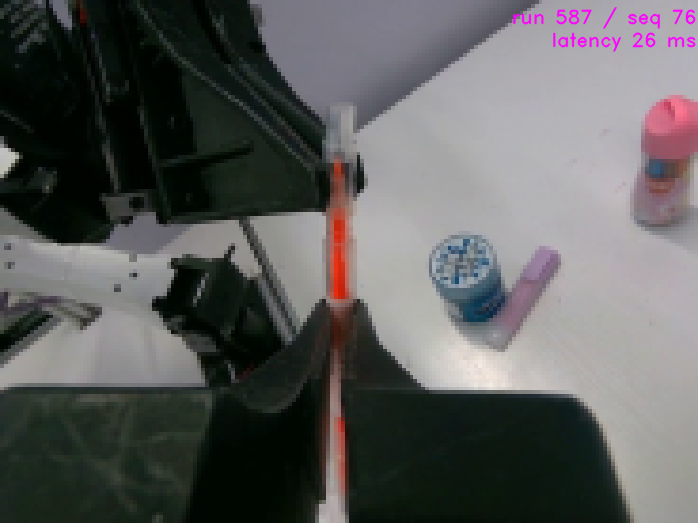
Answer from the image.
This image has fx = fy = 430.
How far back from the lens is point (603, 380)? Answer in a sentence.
The depth is 362 millimetres.
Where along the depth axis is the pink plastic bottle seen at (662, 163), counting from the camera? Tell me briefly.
Depth: 358 millimetres.
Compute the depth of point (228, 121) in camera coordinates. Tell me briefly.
Roughly 149 millimetres from the viewpoint.
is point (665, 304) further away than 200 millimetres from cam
yes
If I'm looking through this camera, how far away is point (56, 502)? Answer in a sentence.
It's about 29 millimetres away.
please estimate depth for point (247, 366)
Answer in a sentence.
That's 502 millimetres.
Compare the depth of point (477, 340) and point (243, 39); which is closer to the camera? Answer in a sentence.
It's point (243, 39).
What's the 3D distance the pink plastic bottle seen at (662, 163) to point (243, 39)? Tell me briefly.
Close to 358 millimetres.
